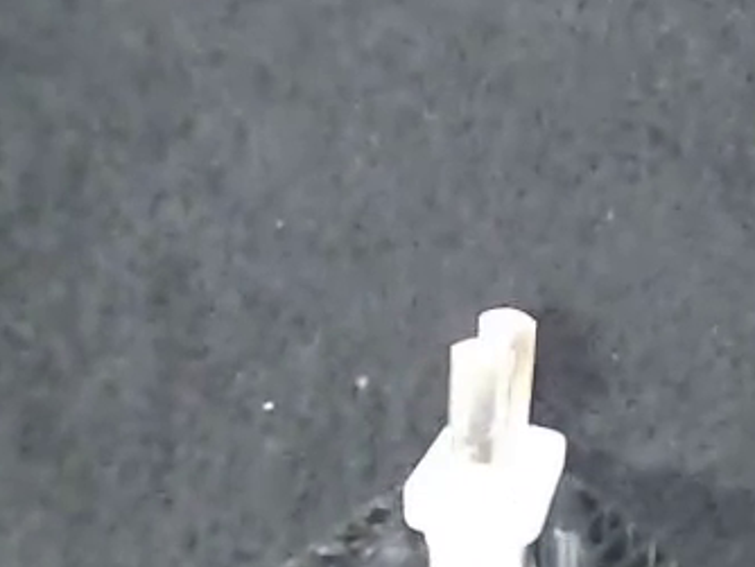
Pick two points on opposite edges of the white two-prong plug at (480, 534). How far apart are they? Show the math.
True span ≈ 1.5 cm
Endpoints: (404, 522), (534, 543)
Span in pixels = √((534 - 404)² + (543 - 522)²) = 132 px
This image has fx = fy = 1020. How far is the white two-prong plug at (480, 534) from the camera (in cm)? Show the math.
Distance = focal length × true span / span in pixels = 1020 × 1.5 / 132 = 11.6 cm
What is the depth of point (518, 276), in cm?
11.7
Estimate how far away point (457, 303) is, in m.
0.117
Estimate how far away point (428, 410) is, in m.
0.120
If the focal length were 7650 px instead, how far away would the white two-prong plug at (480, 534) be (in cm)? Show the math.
Distance = focal length × true span / span in pixels = 7650 × 1.5 / 132 = 86.9 cm
